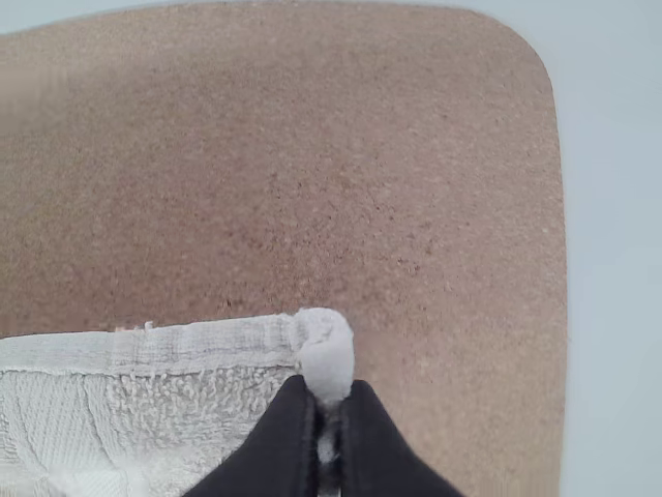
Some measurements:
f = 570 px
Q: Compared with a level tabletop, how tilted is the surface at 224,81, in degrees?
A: 1
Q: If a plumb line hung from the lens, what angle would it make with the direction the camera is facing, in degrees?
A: 10
